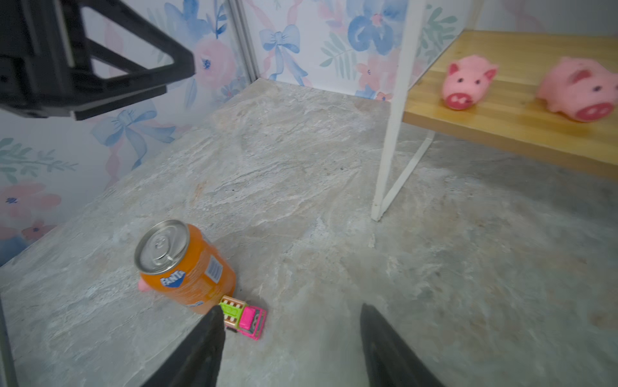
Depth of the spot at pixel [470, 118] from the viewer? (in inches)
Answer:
It's 6.8 in away.
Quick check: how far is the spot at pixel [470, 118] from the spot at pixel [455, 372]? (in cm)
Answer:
They're about 21.7 cm apart.
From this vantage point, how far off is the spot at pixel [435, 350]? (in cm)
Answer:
Roughly 21.6 cm.
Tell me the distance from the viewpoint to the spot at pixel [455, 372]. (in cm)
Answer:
Roughly 20.4 cm from the viewpoint.
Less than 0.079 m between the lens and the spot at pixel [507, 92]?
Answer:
no
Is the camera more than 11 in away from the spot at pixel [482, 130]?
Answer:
no
